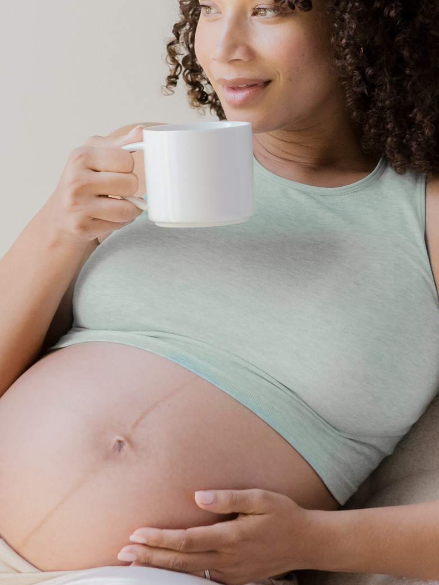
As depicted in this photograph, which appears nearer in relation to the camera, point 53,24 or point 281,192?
point 281,192

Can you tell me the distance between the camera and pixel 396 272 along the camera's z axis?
1.03 metres

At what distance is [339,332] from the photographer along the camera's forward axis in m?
1.00

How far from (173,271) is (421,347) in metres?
0.31

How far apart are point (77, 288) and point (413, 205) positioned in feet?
1.41

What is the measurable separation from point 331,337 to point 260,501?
0.21 metres

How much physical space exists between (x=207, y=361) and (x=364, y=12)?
0.44m

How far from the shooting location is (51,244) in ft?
3.41

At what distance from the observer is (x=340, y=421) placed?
101cm

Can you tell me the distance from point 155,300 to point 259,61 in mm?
303

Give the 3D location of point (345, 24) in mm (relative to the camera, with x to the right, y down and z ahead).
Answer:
(144, -308, 1015)

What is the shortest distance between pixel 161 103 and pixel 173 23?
0.13m

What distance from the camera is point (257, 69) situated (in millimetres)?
1012

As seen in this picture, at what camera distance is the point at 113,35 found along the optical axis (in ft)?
4.91

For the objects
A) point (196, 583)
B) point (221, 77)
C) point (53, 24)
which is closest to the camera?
point (196, 583)

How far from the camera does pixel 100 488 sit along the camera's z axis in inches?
36.4

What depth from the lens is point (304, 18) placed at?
102cm

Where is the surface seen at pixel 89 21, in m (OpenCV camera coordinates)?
(-0.22, -0.45, 1.49)

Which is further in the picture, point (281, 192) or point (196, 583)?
point (281, 192)

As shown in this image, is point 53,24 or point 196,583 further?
point 53,24

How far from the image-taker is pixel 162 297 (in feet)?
3.48

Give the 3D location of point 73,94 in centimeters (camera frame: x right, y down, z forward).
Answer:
(-25, -34, 152)

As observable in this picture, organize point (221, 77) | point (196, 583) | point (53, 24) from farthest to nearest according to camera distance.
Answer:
point (53, 24) → point (221, 77) → point (196, 583)
